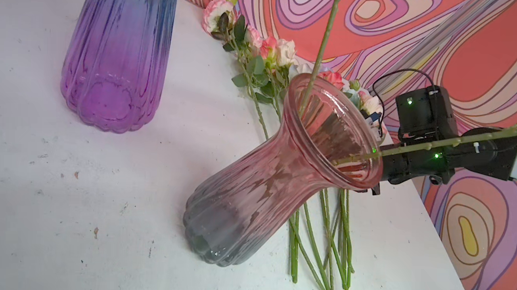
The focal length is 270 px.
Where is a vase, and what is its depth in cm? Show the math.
Location: (239, 206)
Endpoints: (217, 264), (356, 107)
Apparent span = √((356 − 217)² + (264 − 107)²) = 210 px
True span ≈ 21.4 cm
Depth = focal length × true span / apparent span = 270 × 21.4 / 210 = 27.5 cm
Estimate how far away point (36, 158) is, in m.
0.27
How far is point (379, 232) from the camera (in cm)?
55.4
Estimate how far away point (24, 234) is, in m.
0.24
